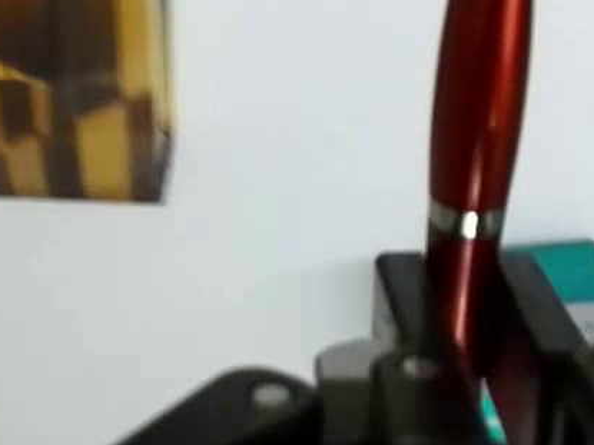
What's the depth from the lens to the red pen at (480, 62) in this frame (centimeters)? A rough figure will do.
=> 15cm
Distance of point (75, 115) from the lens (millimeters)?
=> 340mm
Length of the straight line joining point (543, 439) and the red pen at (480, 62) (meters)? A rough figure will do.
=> 0.05m
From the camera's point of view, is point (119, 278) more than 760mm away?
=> No
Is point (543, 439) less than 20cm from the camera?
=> Yes
